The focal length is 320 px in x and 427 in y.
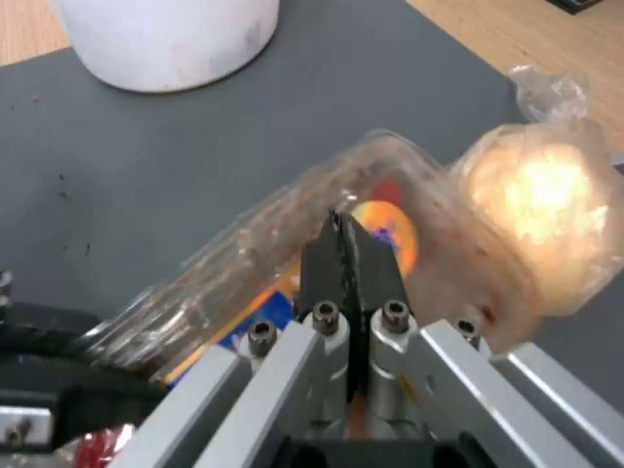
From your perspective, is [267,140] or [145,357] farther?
[267,140]

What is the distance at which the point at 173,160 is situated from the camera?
8.73 inches

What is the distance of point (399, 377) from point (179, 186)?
0.575 ft

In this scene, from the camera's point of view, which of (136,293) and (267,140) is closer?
(136,293)

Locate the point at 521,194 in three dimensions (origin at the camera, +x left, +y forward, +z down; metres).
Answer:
(-0.099, 0.148, -0.015)

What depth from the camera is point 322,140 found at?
0.226 m

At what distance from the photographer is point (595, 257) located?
14.1cm

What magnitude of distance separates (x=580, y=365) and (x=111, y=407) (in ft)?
0.663

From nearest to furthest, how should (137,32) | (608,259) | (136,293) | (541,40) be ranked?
(608,259) < (136,293) < (137,32) < (541,40)

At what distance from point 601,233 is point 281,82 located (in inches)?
8.64

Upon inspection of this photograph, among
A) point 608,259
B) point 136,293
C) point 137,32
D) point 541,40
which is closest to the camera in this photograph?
point 608,259

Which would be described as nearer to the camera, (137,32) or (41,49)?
(137,32)

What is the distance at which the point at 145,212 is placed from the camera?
0.201 meters

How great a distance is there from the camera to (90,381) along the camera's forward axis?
4.27 inches

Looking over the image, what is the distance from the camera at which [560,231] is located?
5.66 inches

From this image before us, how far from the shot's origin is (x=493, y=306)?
157 millimetres

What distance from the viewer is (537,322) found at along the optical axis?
0.157 meters

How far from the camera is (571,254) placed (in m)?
0.145

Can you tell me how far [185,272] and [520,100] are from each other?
0.258 meters

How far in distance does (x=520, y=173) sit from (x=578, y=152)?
25 millimetres

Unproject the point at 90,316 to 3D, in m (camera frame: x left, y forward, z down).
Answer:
(0.114, 0.161, 0.031)

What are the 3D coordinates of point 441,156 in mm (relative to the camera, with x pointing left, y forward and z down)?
(-89, 215, -41)

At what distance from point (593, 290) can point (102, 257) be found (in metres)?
0.259
